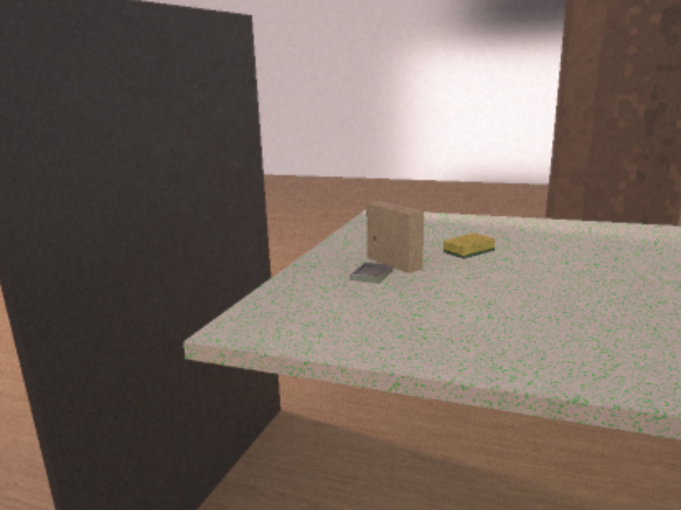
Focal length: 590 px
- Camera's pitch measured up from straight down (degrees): 73
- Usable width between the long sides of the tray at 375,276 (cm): 5.0
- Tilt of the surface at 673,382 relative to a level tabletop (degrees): 0
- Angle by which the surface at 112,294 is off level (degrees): 90
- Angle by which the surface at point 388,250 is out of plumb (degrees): 0
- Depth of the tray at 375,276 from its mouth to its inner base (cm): 0.8
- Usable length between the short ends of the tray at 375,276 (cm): 6.5
